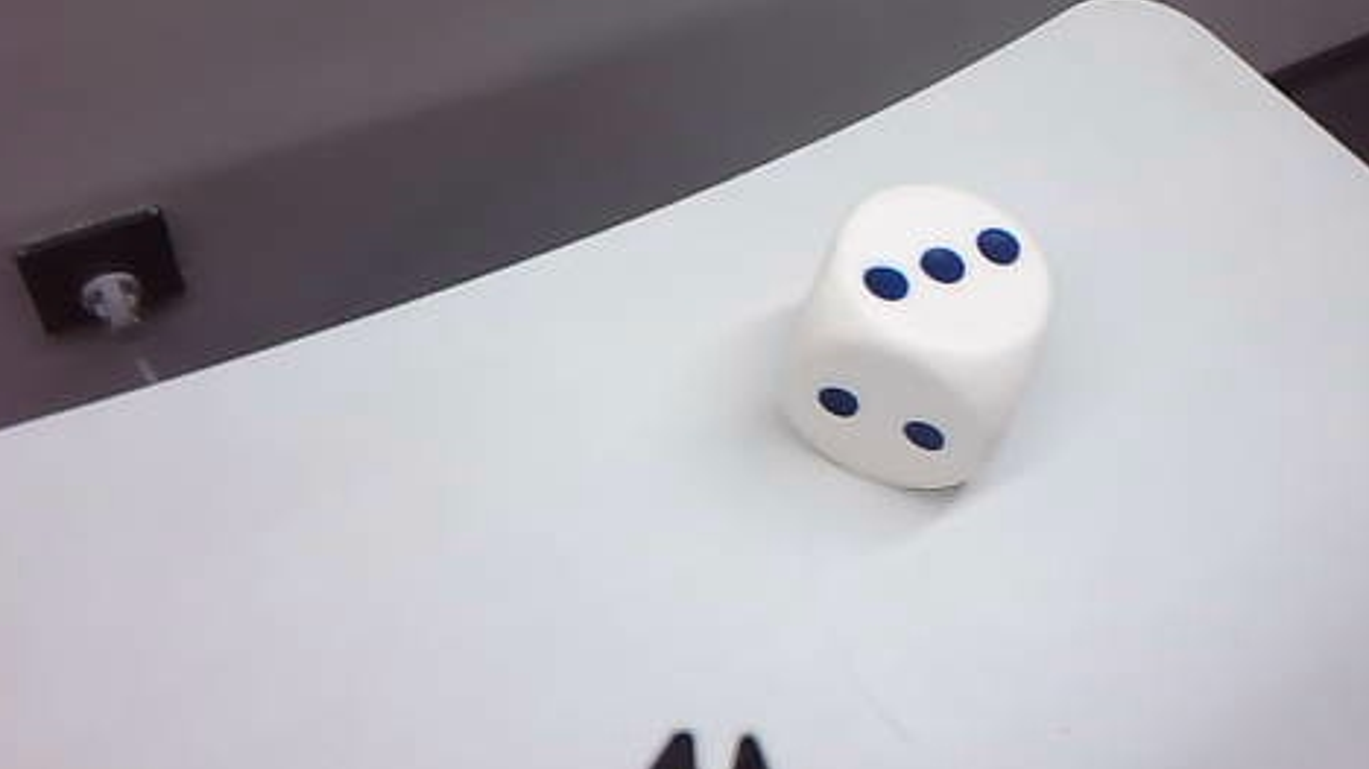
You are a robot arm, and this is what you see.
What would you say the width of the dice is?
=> 0.080 m
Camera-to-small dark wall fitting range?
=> 0.856 m
